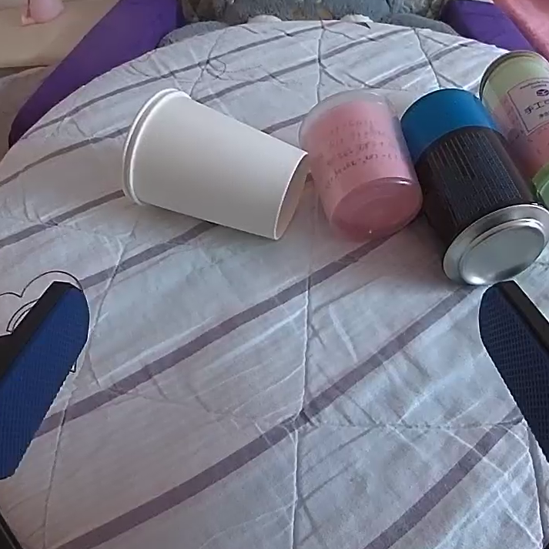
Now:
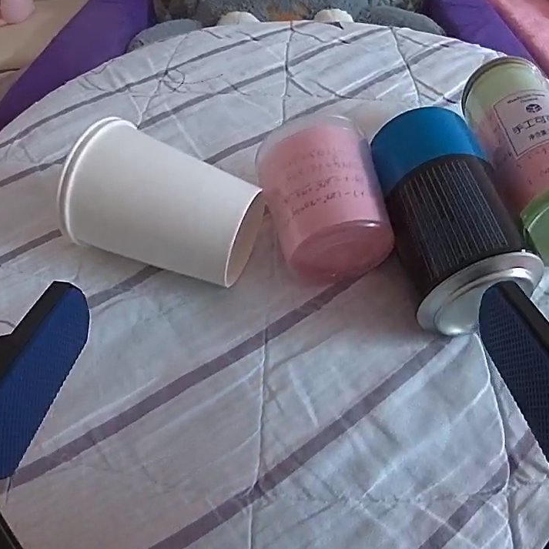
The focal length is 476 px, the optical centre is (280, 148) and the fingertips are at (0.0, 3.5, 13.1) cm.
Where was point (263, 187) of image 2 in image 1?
[308, 152]
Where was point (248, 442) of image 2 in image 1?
[294, 373]
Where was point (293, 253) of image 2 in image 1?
[334, 209]
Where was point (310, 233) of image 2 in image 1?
[350, 190]
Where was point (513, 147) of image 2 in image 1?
[524, 125]
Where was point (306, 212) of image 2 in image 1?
[347, 172]
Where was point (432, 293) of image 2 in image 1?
[456, 240]
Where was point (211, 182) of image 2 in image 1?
[264, 147]
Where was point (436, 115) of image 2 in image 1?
[456, 95]
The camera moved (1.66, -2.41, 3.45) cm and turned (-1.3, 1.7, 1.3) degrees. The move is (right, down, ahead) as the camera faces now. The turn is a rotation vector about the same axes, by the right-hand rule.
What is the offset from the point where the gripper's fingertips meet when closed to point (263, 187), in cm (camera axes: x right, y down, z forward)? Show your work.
Same point in image 1: (308, 152)
Lens distortion: small
Without the rotation = (308, 152) rotated by (1.3, -1.7, -1.3) degrees = (294, 141)
Parallax in y = 141 - 187 = -46 px
Pixels from centre = 141 - 148 = -7 px
Depth = (focal length * move down - pixels from centre * move ahead) / parallax = (476 * (-2.41) - (-7) * 3.45) / (-46) = (-1147.16 - (-24.15)) / (-46) = -1123.01 / (-46) = 24.4 cm
Right of the camera = (x - centre x) * depth / focal length = (263 - 280) * 24.4 / 476 = -0.9 cm
Down from the camera = (y - centre y) * depth / focal length = (187 - 148) * 24.4 / 476 = 2.0 cm
Offset = (right, down, depth) - fingertips = (-0.9, 2.0, 24.4) - (0.0, 3.5, 13.1) = (-0.9, -1.5, 11.3) cm
Between the fingers? no
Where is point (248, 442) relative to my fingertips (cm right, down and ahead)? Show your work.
Same point in image 1: (294, 373)
Lens distortion: too large to triangulate
Depth by eye: about 17.5 cm
Right of the camera: about -1.4 cm
Down from the camera: about 12.5 cm
Offset = (right, down, depth) - fingertips = (-1.4, 12.5, 17.5) - (0.0, 3.5, 13.1) = (-1.4, 9.0, 4.4) cm
Between the fingers? no
